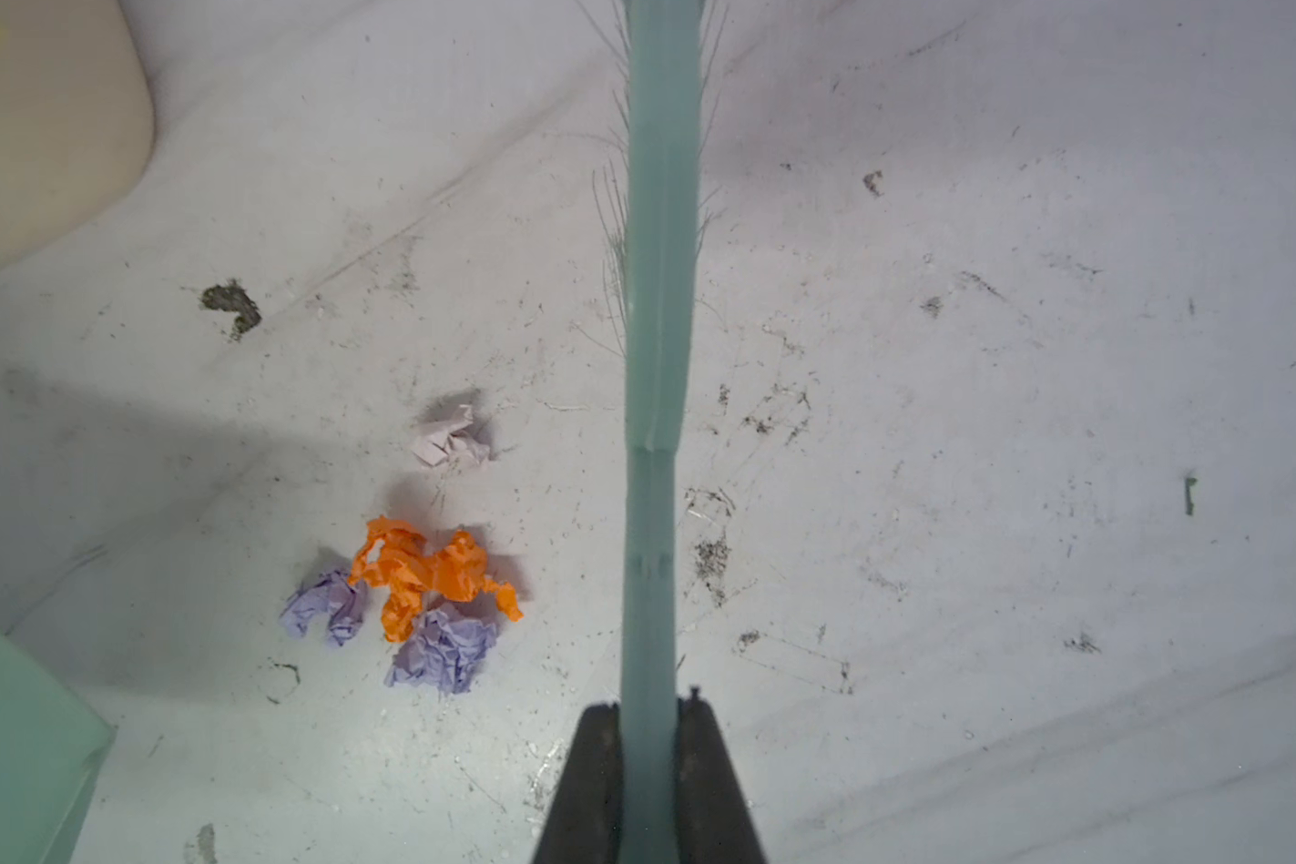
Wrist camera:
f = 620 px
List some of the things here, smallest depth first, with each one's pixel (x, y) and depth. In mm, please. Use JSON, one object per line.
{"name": "orange crumpled paper", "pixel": [392, 556], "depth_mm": 265}
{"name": "purple crumpled paper", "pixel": [445, 647], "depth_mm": 268}
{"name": "white crumpled paper", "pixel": [451, 442], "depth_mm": 273}
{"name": "purple crumpled paper", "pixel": [331, 594], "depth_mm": 277}

